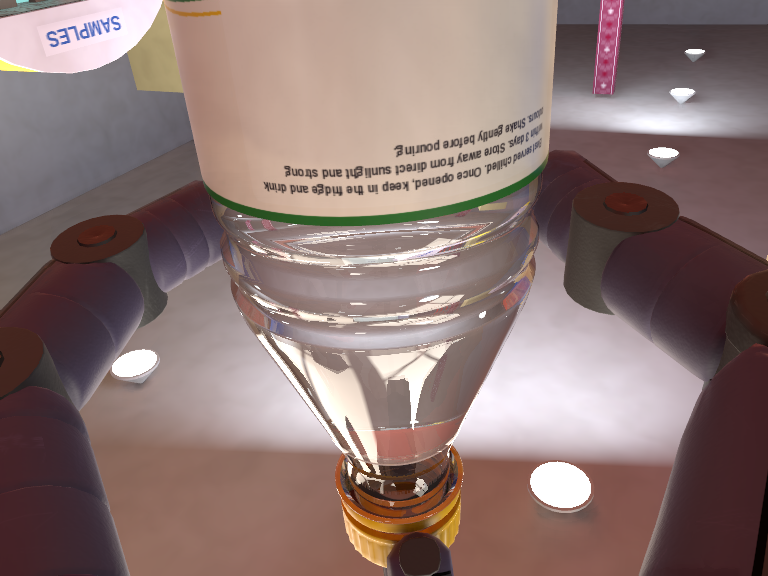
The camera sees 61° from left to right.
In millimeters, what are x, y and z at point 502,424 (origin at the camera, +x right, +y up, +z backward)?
(864, -995, -4733)

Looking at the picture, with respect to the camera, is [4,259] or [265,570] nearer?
[265,570]

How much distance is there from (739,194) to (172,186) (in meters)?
7.470

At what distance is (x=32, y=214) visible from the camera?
8.722 m

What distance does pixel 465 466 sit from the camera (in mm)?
4416

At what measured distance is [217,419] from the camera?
501.5 centimetres

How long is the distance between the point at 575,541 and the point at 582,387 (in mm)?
1427

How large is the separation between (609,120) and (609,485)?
7.674 meters

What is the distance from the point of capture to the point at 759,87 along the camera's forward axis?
11299 mm

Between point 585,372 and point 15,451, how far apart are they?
538.2 centimetres

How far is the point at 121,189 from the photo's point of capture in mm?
9422

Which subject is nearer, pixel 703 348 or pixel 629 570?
pixel 703 348

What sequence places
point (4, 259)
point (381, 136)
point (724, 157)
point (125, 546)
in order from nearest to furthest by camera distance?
point (381, 136) → point (125, 546) → point (4, 259) → point (724, 157)

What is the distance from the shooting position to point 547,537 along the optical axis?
12.763ft

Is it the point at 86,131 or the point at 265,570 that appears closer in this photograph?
the point at 265,570

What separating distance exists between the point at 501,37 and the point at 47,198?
32.828 feet

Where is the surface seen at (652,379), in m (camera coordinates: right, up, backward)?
(2.079, -0.708, -5.027)

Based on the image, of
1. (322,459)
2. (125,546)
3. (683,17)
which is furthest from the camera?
(683,17)

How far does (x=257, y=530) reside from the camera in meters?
4.095

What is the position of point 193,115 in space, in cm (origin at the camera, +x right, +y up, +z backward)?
(-3.1, 2.8, -10.5)

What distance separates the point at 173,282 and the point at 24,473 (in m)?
0.055

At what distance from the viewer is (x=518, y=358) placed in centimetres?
537.5

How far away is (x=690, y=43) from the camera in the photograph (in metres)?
14.515
